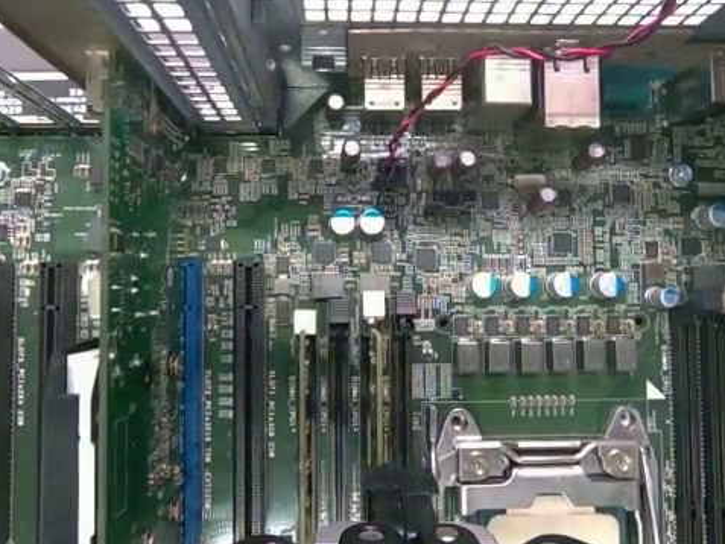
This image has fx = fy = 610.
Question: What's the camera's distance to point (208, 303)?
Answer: 19.7 cm

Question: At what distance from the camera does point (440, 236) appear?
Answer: 20.1 cm

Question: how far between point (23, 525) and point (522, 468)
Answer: 16.0 cm

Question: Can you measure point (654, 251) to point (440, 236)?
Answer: 7.3 cm

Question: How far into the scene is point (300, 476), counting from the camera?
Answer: 19.1 cm

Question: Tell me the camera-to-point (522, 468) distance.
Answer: 19.4 cm

